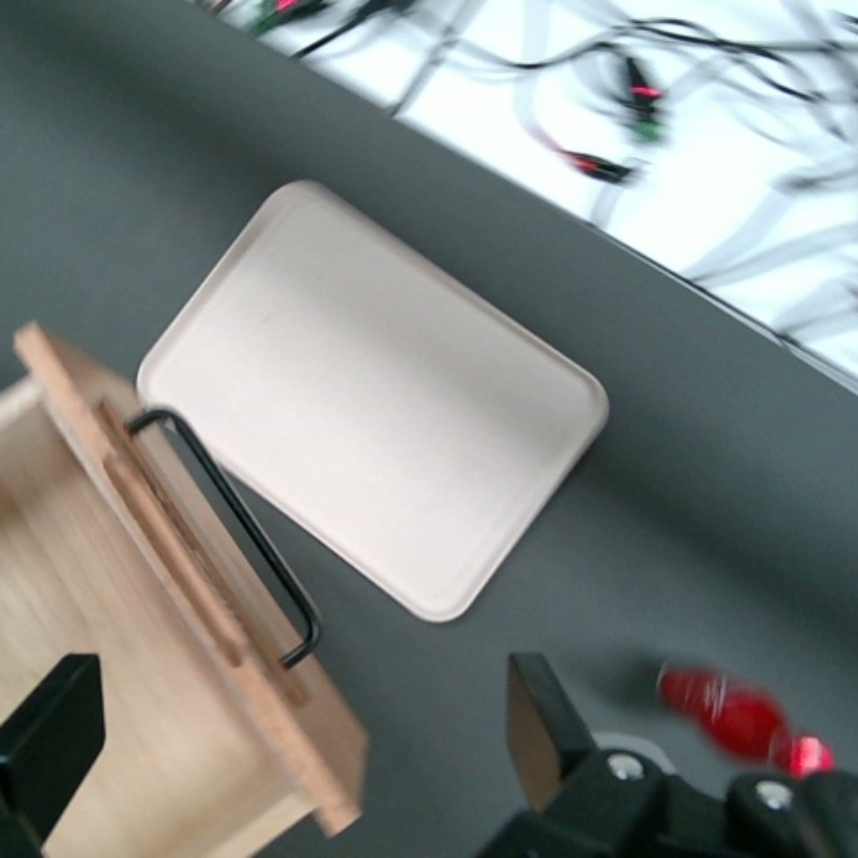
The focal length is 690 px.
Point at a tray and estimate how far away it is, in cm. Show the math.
Location: (378, 397)
Endpoints: (213, 271), (534, 519)
Span in pixels = sqrt((534 - 213)^2 + (519 - 271)^2) = 406 px
Physical span ≈ 38.3 cm
Distance = focal length * physical span / span in pixels = 690 * 38.3 / 406 = 65.1 cm
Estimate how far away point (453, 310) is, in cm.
64.9
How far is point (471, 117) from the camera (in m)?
0.67
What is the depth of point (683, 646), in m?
0.60
